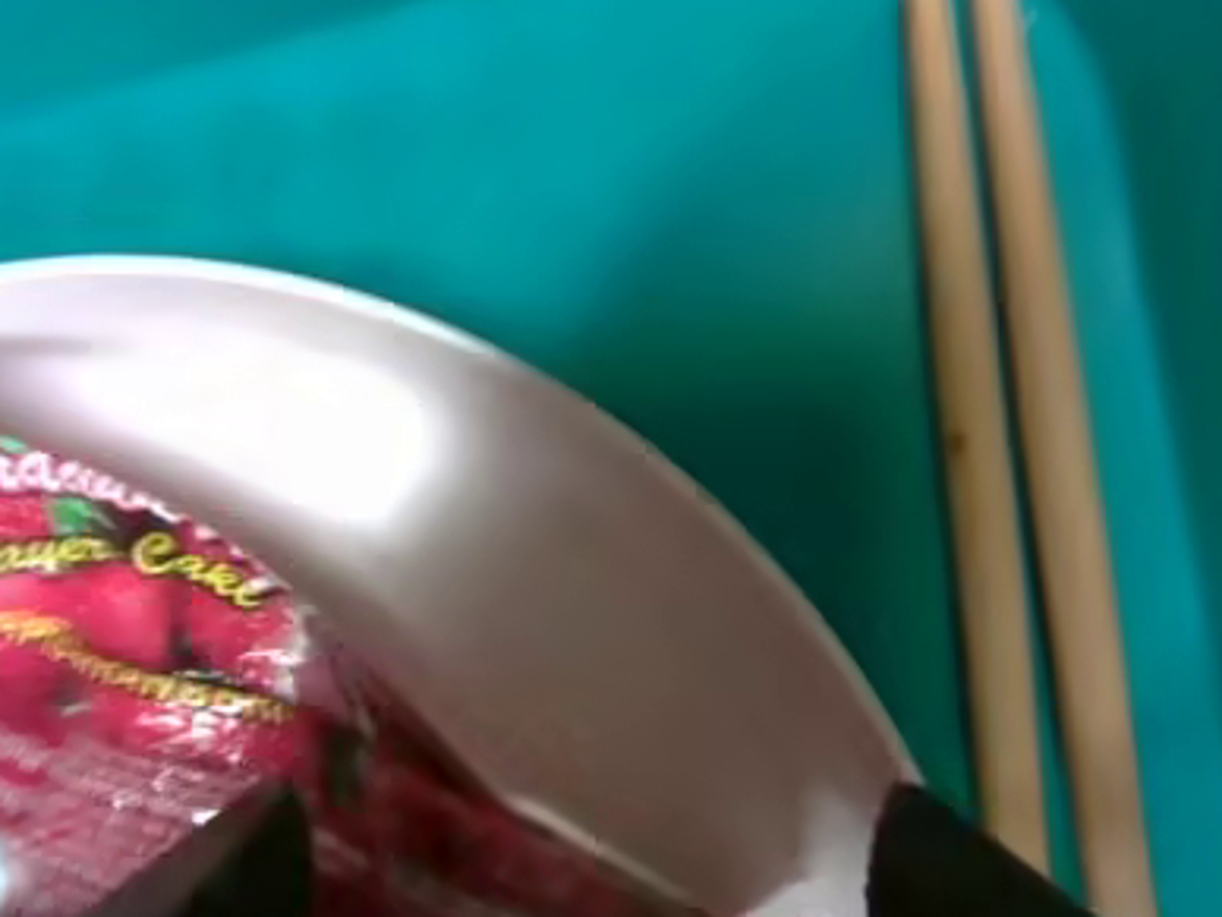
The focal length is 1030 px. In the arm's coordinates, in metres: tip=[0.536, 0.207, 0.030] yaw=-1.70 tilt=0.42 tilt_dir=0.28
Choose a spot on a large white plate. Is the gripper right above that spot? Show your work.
Large white plate: at (612, 653)
Spot straight below the gripper: (608, 785)
Offset right in the image ~ 0.000 m
Offset up in the image ~ 0.014 m
Image right, in the arm's axes = (cos(yaw), sin(yaw)) = (cos(-1.70), sin(-1.70)) = (-0.129, -0.992)
Image up, in the arm's axes = (-sin(yaw), cos(yaw)) = (0.992, -0.129)
Move = offset right * image right + offset up * image up = 0.000 * (-0.129, -0.992) + 0.014 * (0.992, -0.129) = (0.014, -0.002) m
Target = tip + move = (0.536, 0.207) + (0.014, -0.002) = (0.550, 0.205) m
Distance to move = sqrt(0.014**2 + (-0.002)**2) = 0.014 m
Lined up (within 0.02 m)? 0.014 < 0.02, so yes
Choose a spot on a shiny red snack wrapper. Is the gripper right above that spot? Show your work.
Shiny red snack wrapper: at (39, 672)
Spot straight below the gripper: (608, 785)
Offset right in the image ~ -0.062 m
Offset up in the image ~ 0.010 m
Image right, in the arm's axes = (cos(yaw), sin(yaw)) = (cos(-1.70), sin(-1.70)) = (-0.129, -0.992)
Image up, in the arm's axes = (-sin(yaw), cos(yaw)) = (0.992, -0.129)
Move = offset right * image right + offset up * image up = -0.062 * (-0.129, -0.992) + 0.010 * (0.992, -0.129) = (0.018, 0.060) m
Target = tip + move = (0.536, 0.207) + (0.018, 0.060) = (0.554, 0.267) m
Distance to move = sqrt(0.018**2 + 0.060**2) = 0.063 m
Lined up (within 0.02 m)? 0.063 >= 0.02, so no
